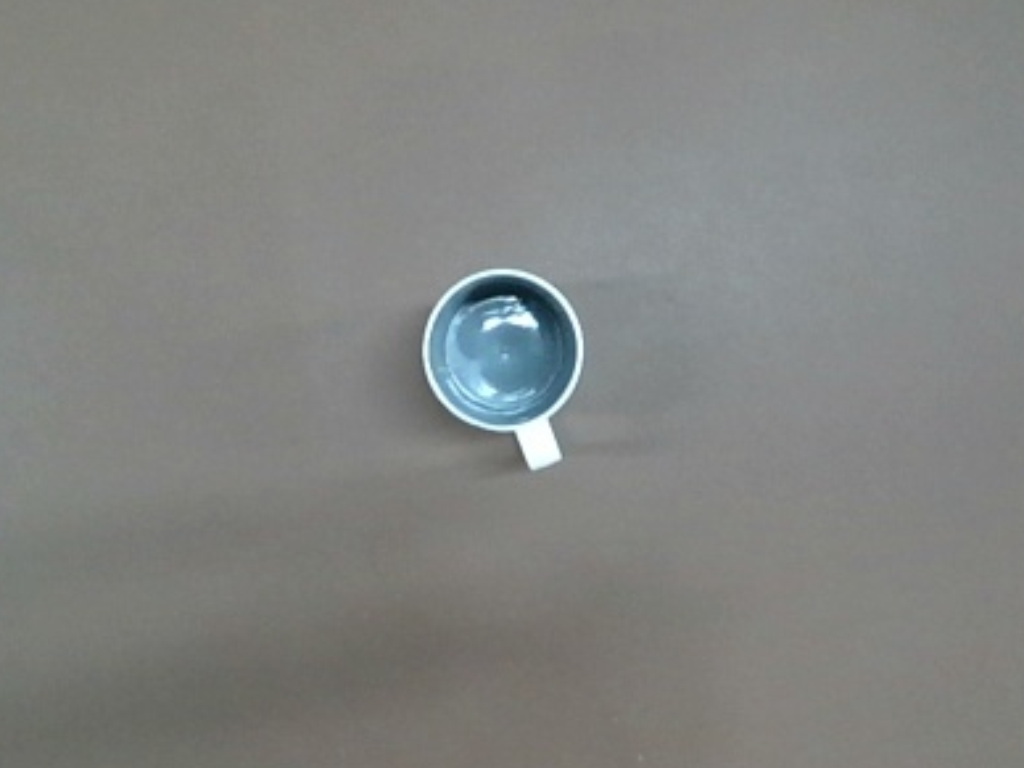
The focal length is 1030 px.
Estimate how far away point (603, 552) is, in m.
0.64
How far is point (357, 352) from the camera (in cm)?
62.0
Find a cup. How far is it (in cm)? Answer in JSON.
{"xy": [505, 339], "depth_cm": 61.3}
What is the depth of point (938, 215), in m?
0.62
